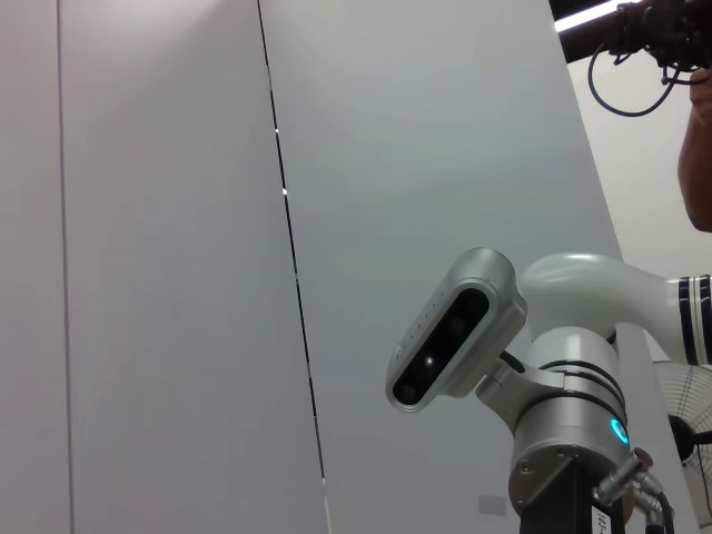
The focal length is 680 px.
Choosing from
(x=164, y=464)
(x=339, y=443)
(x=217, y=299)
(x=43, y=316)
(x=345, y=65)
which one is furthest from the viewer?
(x=345, y=65)

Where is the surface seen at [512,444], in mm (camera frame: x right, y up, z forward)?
(184, -196, 767)

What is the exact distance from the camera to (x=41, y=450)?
0.48 meters

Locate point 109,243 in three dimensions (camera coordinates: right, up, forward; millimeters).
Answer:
(-210, 24, 599)

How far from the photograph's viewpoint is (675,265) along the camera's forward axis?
2.22 m

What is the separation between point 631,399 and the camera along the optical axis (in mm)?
733

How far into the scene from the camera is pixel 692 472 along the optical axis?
2.38 m

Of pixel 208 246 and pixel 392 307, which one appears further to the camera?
pixel 392 307

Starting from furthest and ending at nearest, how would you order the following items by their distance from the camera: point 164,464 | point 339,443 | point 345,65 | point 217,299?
1. point 345,65
2. point 339,443
3. point 217,299
4. point 164,464

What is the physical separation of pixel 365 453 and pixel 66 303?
1.412 feet

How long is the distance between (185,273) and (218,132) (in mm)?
222

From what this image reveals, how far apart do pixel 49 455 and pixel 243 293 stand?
13.07 inches

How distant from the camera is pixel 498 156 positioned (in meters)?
0.84

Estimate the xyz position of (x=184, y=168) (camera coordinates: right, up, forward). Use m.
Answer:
(-0.180, 0.111, 0.743)

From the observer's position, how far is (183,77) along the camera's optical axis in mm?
792

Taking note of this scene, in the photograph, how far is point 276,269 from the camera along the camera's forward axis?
34.56 inches

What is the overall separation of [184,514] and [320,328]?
1.111 feet

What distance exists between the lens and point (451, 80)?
0.89m

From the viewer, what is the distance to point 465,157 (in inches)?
33.84

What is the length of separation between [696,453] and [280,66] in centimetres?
211.0

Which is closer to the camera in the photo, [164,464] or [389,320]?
[164,464]

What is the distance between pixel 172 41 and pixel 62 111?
0.809ft

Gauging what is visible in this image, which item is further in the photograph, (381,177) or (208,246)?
(381,177)
